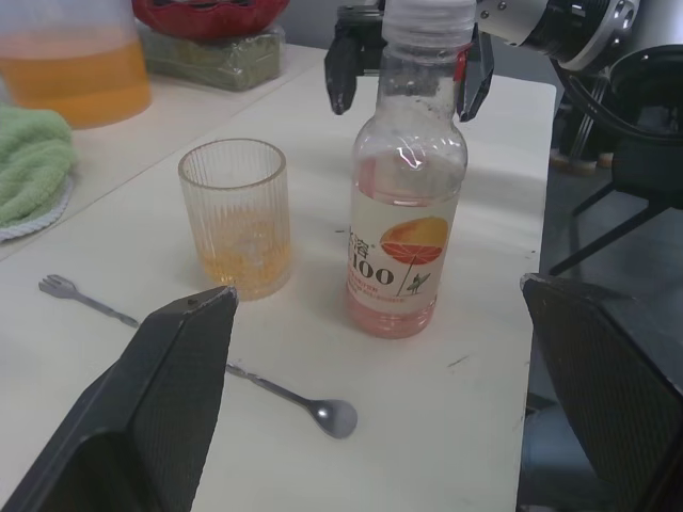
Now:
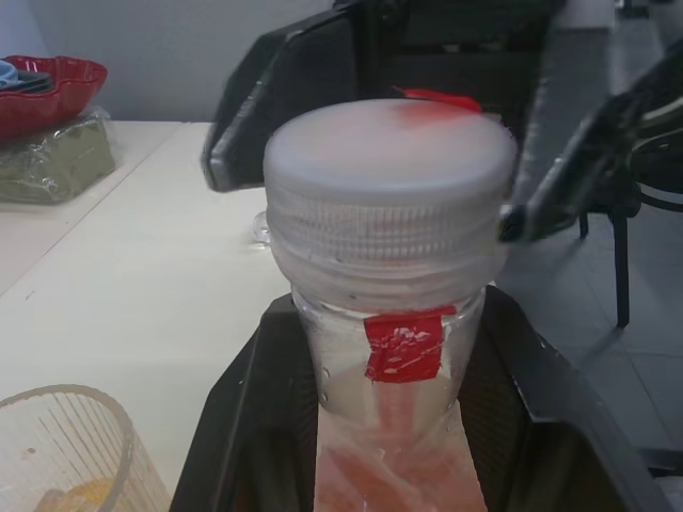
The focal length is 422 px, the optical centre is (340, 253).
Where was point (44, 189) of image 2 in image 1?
[234, 76]
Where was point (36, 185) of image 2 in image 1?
[230, 72]
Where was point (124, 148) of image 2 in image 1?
[287, 63]
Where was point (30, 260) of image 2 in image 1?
[218, 122]
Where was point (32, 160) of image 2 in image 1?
[231, 54]
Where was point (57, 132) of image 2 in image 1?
[248, 39]
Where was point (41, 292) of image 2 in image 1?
hidden
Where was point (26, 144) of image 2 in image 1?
[229, 43]
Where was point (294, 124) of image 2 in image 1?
out of view
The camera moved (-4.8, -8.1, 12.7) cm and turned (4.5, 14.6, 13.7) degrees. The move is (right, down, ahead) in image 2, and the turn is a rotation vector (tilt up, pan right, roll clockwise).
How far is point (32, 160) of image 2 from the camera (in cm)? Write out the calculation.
Same point in image 1: (231, 54)
Lens distortion: small
Corrected for the turn = (231, 54) rotated by (-4.5, -14.6, -13.7) degrees = (66, 119)
Shift in y = 119 - 160 = -41 px
Pixels from centre = 119 - 253 = -134 px
Depth = (focal length * move down - pixels from centre * move ahead) / shift = (422 * (-8.1) - (-134) * 12.7) / (-41) = (-3418.2 - (-1701.8)) / (-41) = -1716.4 / (-41) = 41.9 cm
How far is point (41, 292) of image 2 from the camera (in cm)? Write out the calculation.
Same point in image 1: hidden, so can't triangulate
Depth ~ 34.4 cm
